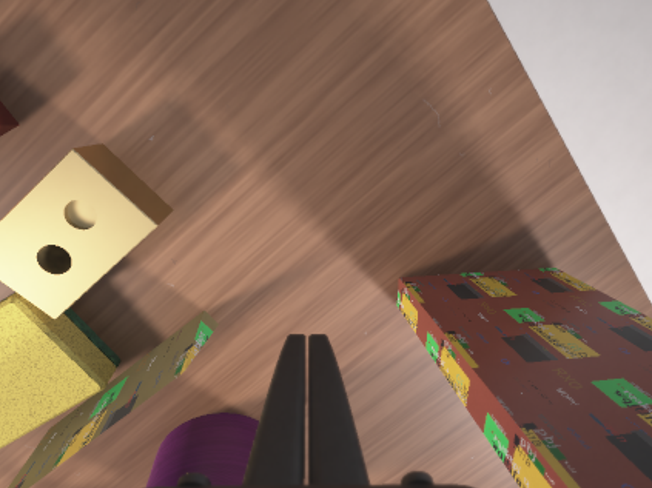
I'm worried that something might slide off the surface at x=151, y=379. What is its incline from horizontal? 90°
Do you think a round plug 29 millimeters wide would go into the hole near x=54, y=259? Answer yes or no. no
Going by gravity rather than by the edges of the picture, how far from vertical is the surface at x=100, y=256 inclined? 90°
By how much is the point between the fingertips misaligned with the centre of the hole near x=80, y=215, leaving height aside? 98 millimeters
